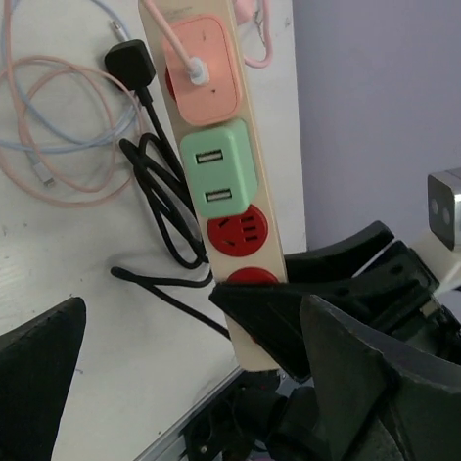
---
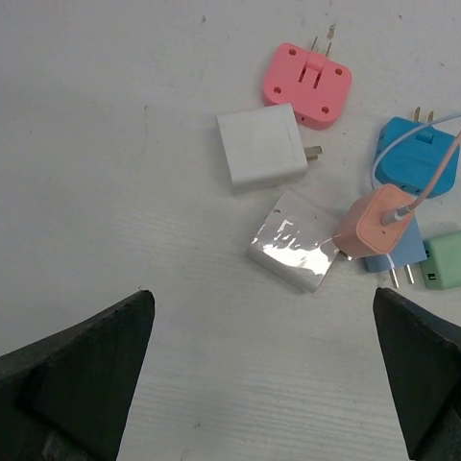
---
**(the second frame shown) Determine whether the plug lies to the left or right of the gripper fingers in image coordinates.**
right

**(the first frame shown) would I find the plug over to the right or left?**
left

